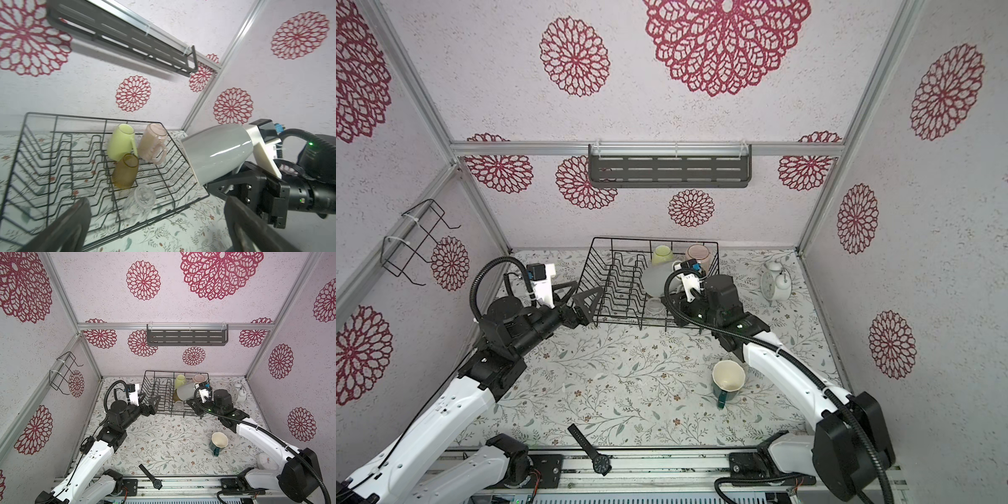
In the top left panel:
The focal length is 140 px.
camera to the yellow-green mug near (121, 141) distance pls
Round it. 45 cm
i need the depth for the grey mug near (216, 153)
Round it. 22 cm
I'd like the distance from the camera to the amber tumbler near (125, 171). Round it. 39 cm
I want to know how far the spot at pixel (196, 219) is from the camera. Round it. 49 cm
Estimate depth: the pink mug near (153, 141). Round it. 51 cm
